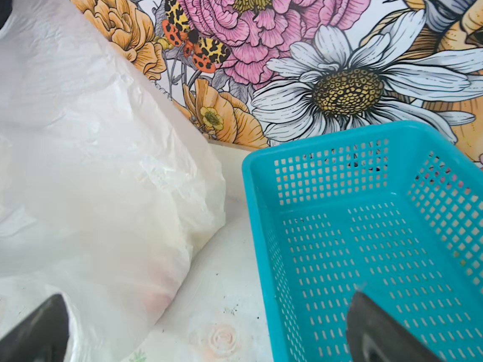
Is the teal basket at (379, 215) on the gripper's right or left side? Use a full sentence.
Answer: To reach the teal basket, the hand has to go right.
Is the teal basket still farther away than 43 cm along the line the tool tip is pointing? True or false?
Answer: false
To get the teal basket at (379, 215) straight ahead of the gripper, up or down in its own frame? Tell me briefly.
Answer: The gripper should go down.
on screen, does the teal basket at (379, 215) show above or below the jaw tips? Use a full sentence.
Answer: The teal basket at (379, 215) appears above the jaw tips in the image.
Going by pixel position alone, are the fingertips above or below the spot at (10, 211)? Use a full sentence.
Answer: In the photo, the fingertips are below the spot at (10, 211).
